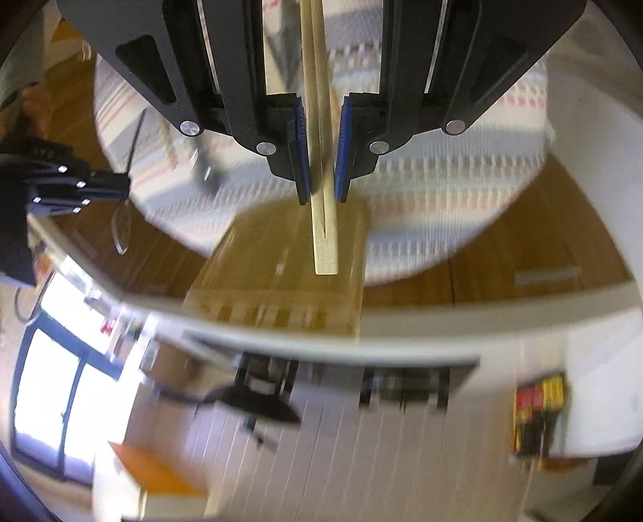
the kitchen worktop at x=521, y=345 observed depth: 25.1 cm
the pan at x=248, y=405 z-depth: 53.5 cm
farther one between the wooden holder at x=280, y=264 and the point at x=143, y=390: the point at x=143, y=390
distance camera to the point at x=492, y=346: 26.5 cm
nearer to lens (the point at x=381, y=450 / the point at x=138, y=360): the point at x=381, y=450
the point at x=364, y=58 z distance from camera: 15.7 cm
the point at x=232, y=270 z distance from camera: 24.2 cm
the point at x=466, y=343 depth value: 26.6 cm
